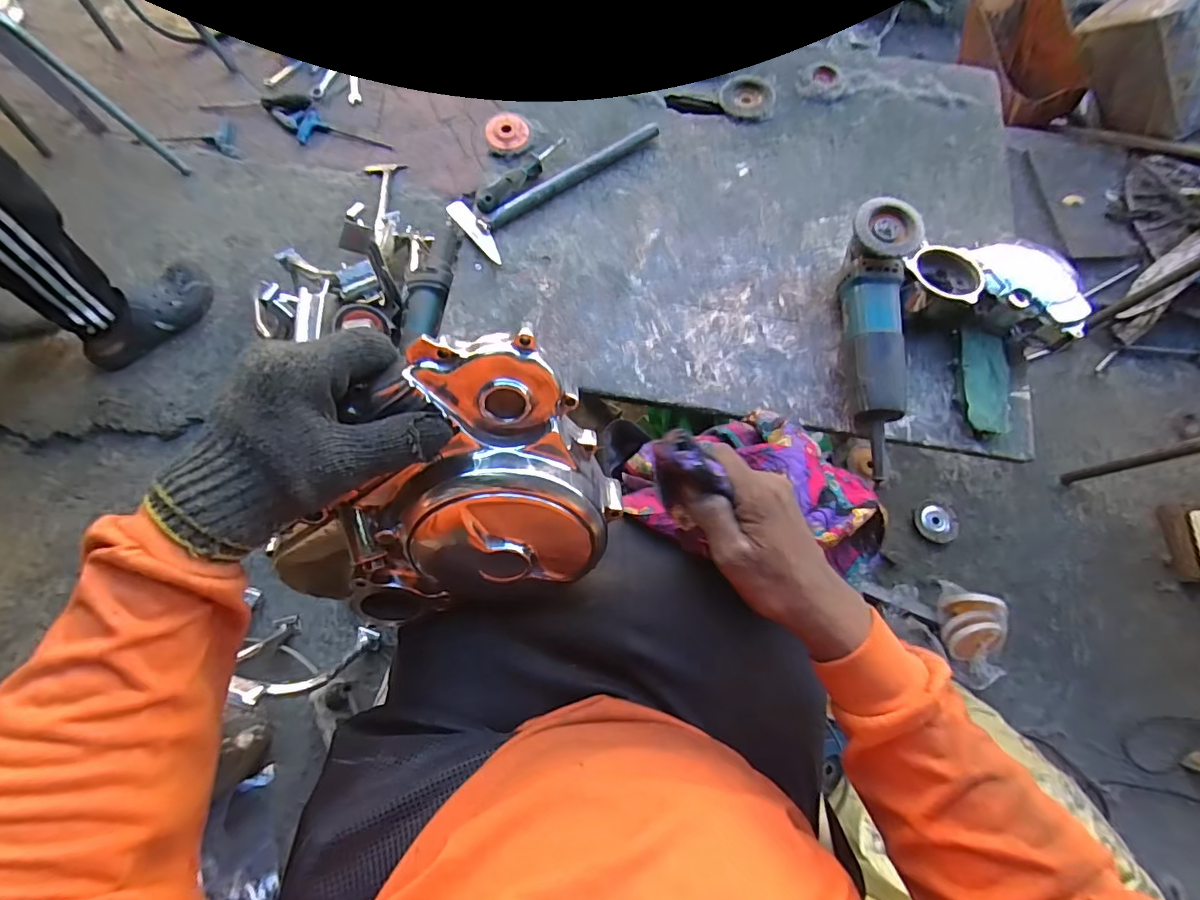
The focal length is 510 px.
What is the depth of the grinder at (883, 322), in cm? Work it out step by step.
Edge pixels: (902, 200), (872, 477)
Physical size ≈ 33.7 cm
Size in the image = √((902 − 872)² + (477 − 200)²) = 279 px
Depth = focal length × physical size / size in the image = 510 × 33.7 / 279 = 61.6 cm
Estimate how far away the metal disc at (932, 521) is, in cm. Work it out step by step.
Edge pixels: (913, 524), (959, 524)
Physical size ≈ 9.1 cm
Size in the image = 959 − 913 = 46 px
Depth = focal length × physical size / size in the image = 510 × 9.1 / 46 = 100.9 cm
